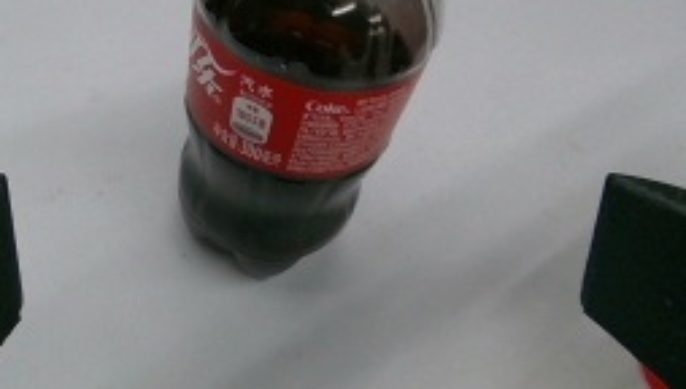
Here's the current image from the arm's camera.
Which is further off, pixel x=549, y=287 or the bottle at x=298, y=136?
That's pixel x=549, y=287.
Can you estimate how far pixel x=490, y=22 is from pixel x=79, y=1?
Looks like 8.4 inches.
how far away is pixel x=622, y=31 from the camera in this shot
It's about 14.1 inches away.
